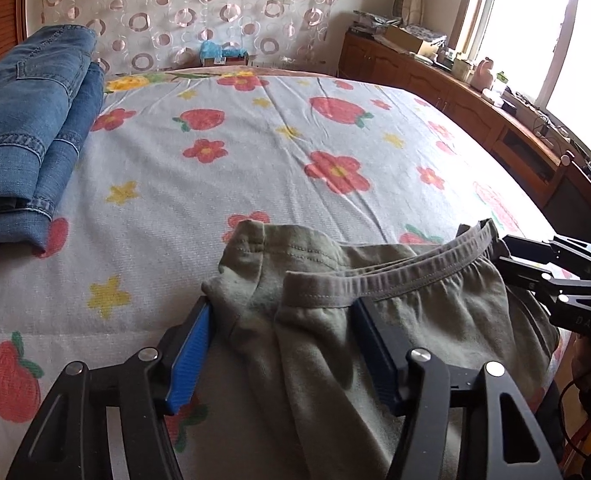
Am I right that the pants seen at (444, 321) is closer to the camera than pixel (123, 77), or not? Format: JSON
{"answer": true}
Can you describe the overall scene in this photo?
Black gripper jaws are working with clothing on a bed covered by a pale sheet printed with strawberries, flowers and stars. Some clothes are already folded at one side, while another garment lies loosely in front of the grippers. Behind the bed are a patterned curtain and a long wooden cabinet with various items on top, beside a bright window.
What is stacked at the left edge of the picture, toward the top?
Folded blue denim jeans
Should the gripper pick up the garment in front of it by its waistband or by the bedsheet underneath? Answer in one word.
Waistband
